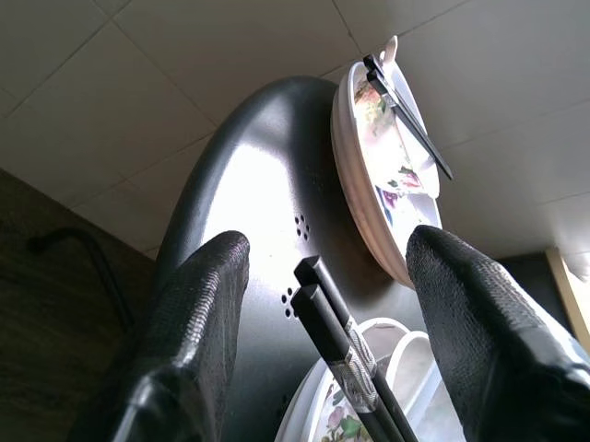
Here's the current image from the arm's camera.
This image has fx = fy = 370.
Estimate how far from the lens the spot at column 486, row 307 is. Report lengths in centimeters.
Depth: 6.4 centimeters.
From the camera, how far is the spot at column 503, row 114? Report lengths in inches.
The depth is 18.9 inches.
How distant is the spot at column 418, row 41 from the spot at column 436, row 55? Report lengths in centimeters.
Somewhere around 2.9 centimeters.
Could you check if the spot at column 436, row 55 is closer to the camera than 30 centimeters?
no
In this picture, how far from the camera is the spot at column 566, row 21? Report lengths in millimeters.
379 millimeters from the camera.
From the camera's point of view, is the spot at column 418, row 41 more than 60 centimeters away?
no
